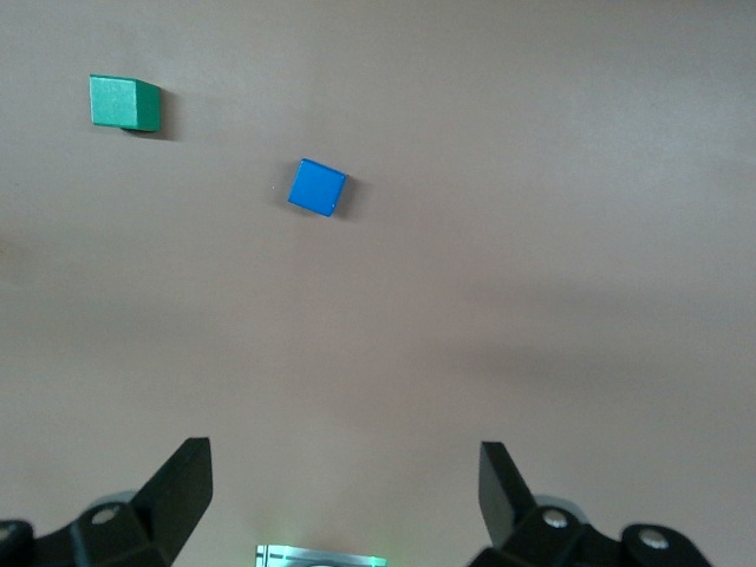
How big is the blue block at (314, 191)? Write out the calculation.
True size ≈ 5.2 cm
Edges: (308, 209), (325, 165)
Apparent size = sqrt((325 - 308)^2 + (209 - 165)^2) = 47 px
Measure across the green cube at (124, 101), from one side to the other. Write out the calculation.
True size ≈ 5.0 cm
Edges: (122, 127), (127, 78)
Apparent size = sqrt((127 - 122)^2 + (127 - 78)^2) = 49 px
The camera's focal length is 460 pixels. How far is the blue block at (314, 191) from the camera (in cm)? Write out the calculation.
Depth = focal length * true size / apparent size = 460 * 5.2 / 47 = 50.9 cm
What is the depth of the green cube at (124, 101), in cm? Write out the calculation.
Depth = focal length * true size / apparent size = 460 * 5.0 / 49 = 46.9 cm
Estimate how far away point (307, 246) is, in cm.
56.4
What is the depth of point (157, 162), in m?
0.540
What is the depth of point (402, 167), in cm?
54.1
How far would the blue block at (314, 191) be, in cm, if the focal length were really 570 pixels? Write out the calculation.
Depth = focal length * true size / apparent size = 570 * 5.2 / 47 = 63.1 cm
